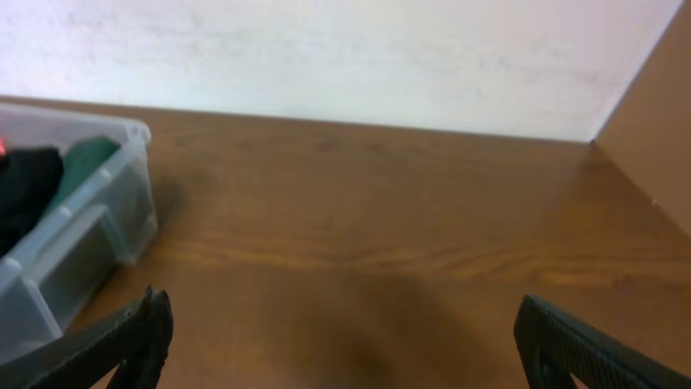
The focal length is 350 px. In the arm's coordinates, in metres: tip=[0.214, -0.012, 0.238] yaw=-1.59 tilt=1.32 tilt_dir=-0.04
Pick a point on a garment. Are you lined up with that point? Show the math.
Garment: pixel (29, 166)
Where the gripper would land if lowered straight down: below the image
Error right in the image ~ -0.289 m
Error up in the image ~ 0.215 m
Image right, in the arm's axes = (cos(yaw), sin(yaw)) = (cos(-1.59), sin(-1.59)) = (-0.019, -1.000)
Image up, in the arm's axes = (-sin(yaw), cos(yaw)) = (1.000, -0.019)
Move = error right * image right + error up * image up = -0.289 * (-0.019, -1.000) + 0.215 * (1.000, -0.019) = (0.220, 0.285) m
Target = tip + move = (0.214, -0.012) + (0.220, 0.285) = (0.434, 0.273) m
Length of the move = sqrt(0.220**2 + 0.285**2) = 0.360 m
Lined up (within 0.02 m)? 0.360 >= 0.02, so no
